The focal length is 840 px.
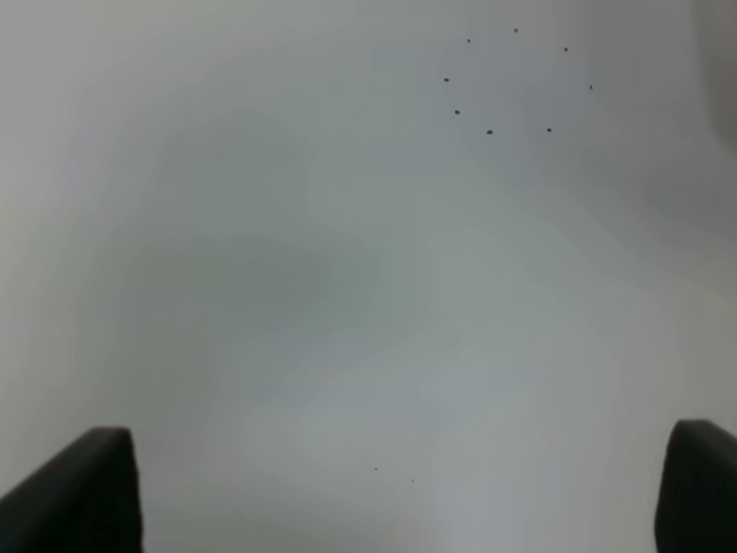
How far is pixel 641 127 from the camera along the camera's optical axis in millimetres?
464

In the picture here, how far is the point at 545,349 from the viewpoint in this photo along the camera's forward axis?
0.380 metres

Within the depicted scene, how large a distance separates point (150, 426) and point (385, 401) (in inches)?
3.96

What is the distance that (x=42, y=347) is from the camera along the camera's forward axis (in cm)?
38.8

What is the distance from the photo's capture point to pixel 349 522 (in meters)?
0.333

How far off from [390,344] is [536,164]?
138 mm

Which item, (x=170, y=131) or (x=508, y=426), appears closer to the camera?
(x=508, y=426)

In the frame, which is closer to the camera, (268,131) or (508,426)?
(508,426)

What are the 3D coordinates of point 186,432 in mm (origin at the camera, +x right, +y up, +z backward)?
(-77, -66, -359)

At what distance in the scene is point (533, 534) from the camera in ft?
1.078

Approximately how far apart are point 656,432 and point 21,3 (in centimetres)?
45.6

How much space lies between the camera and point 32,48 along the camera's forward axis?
0.517 metres

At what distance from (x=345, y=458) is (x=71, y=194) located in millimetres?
209

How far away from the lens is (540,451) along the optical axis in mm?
350

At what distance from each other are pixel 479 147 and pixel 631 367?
0.150 metres

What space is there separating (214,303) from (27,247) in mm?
102

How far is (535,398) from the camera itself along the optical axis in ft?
1.197

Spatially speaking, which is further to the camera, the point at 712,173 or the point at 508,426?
the point at 712,173

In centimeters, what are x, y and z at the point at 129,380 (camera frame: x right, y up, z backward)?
(-10.5, -4.6, -37.6)

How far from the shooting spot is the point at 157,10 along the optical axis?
1.760 ft

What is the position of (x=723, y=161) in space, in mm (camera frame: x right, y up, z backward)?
(187, 61, -447)
